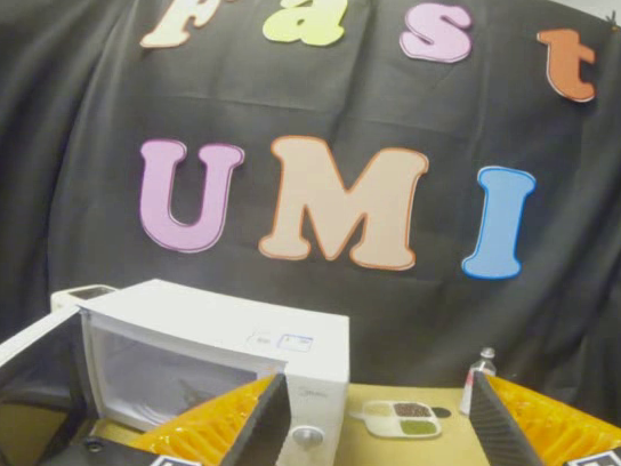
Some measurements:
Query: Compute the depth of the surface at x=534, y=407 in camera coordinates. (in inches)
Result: 3.9
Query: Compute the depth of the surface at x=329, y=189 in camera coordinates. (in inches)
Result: 32.7
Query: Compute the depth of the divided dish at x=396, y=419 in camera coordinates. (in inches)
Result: 26.2
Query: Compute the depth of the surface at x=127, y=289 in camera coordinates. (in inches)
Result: 24.4
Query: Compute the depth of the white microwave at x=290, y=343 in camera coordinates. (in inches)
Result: 20.4
